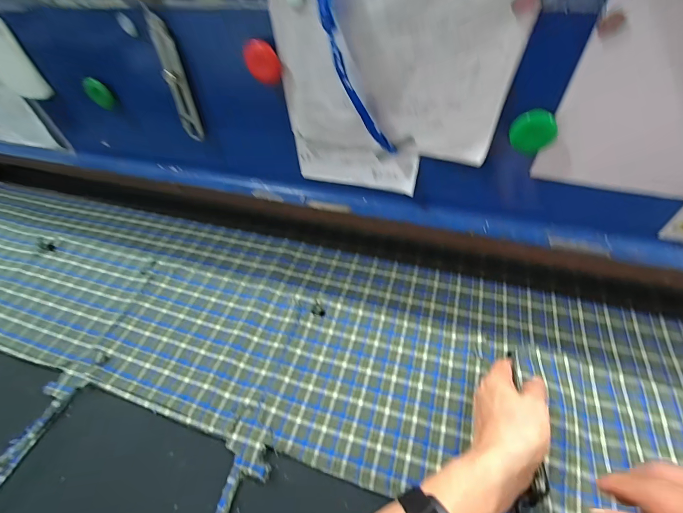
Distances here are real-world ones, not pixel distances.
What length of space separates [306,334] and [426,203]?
0.238 m

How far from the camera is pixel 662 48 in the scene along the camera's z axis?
0.805ft

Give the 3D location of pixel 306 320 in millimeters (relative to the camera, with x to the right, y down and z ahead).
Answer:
(-48, 89, 458)

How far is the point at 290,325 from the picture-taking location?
0.460m

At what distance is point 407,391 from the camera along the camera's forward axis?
0.395 m

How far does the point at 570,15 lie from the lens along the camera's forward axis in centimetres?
24.8

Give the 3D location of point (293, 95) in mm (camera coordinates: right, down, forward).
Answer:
(-54, -180, 367)

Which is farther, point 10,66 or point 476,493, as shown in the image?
point 10,66

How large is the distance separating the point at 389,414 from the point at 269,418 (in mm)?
139

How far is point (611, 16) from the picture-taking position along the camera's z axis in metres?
0.241

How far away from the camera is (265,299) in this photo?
490 mm

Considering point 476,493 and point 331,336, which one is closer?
point 476,493

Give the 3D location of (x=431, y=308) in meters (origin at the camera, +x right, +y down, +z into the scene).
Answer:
(0.128, 0.074, 0.464)

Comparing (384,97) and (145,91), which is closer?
(384,97)

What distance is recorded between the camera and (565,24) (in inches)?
9.97

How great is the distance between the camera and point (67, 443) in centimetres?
41.0

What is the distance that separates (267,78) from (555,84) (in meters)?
0.279

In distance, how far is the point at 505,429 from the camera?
293 millimetres

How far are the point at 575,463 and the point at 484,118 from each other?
0.357 metres

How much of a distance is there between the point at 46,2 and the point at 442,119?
472mm

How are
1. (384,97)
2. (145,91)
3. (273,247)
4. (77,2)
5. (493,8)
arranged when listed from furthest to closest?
(273,247), (145,91), (77,2), (384,97), (493,8)

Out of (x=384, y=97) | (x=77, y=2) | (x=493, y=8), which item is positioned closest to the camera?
(x=493, y=8)

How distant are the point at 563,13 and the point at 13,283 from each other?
2.691 feet
